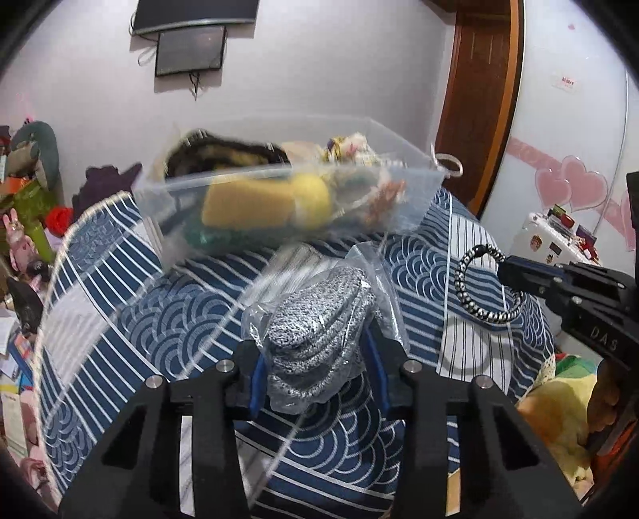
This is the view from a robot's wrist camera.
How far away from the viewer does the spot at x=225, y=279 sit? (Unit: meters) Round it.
Roughly 0.17 meters.

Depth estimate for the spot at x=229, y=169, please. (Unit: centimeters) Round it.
Roughly 16 centimeters.

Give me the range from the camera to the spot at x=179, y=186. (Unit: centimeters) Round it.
Roughly 13 centimeters.

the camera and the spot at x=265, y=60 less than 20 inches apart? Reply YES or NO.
NO.

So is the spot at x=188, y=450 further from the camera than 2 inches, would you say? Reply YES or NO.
YES.

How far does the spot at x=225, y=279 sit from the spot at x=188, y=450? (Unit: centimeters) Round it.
Roughly 12 centimeters.

